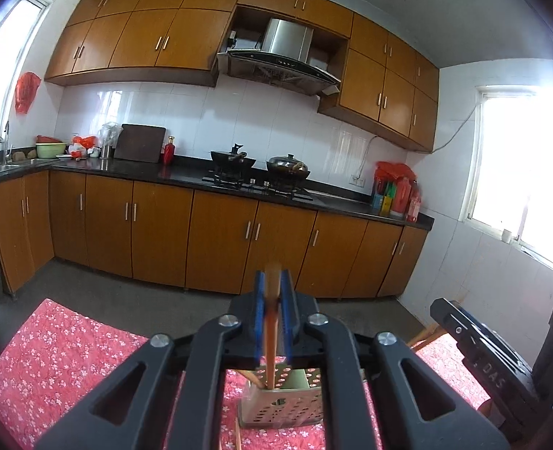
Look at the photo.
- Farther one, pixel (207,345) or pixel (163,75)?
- pixel (163,75)
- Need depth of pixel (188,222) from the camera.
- ~1.25m
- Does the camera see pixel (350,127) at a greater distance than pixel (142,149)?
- yes
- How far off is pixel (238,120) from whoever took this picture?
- ~1.64m
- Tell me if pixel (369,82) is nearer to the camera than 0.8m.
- no
